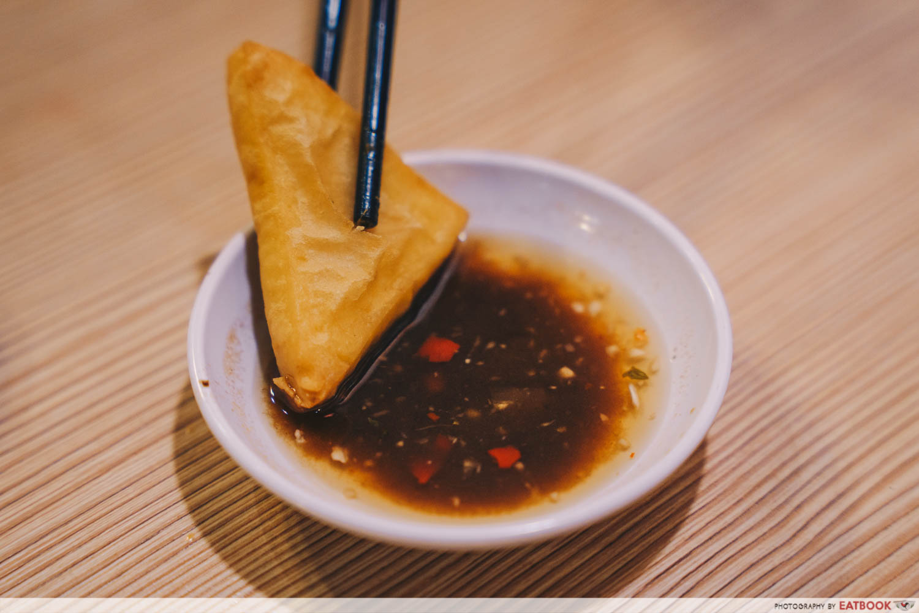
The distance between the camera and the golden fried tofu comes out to 6.1 inches.
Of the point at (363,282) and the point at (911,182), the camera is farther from the point at (911,182).
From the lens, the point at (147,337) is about 6.8 inches away.
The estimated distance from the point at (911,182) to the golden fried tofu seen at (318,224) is 5.4 inches.
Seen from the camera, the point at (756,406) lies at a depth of 6.3 inches.
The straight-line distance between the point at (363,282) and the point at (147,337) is 1.9 inches.
